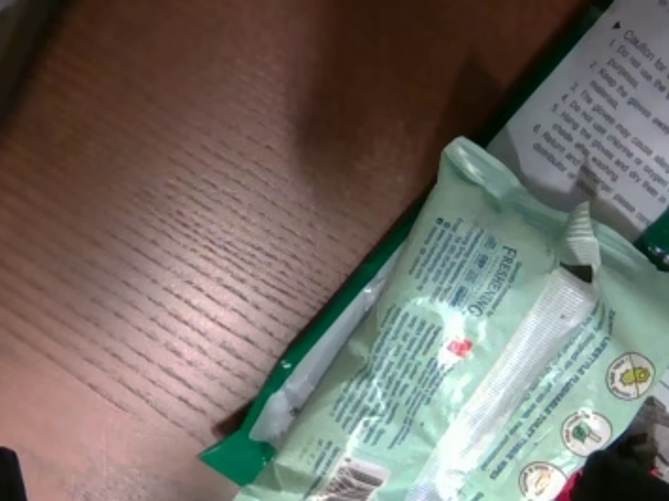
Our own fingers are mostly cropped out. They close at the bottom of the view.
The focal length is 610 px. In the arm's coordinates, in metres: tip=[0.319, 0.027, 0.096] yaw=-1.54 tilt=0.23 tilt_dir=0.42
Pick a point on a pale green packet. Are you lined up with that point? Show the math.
Pale green packet: at (487, 379)
Going straight down, the gripper lands at: (319, 291)
Offset right in the image ≈ 0.048 m
Offset up in the image ≈ -0.012 m
Image right, in the arm's axes = (cos(yaw), sin(yaw)) = (cos(-1.54), sin(-1.54)) = (0.031, -1.000)
Image up, in the arm's axes = (-sin(yaw), cos(yaw)) = (1.000, 0.031)
Move = offset right × image right + offset up × image up = 0.048 × (0.031, -1.000) + (-0.012) × (1.000, 0.031) = (-0.011, -0.048) m
New position = tip + move = (0.319, 0.027) + (-0.011, -0.048) = (0.308, -0.021) m
Distance to move = √((-0.011)² + (-0.048)²) = 0.049 m
Lined up (within 0.02 m)? 0.049 ≥ 0.02, so no
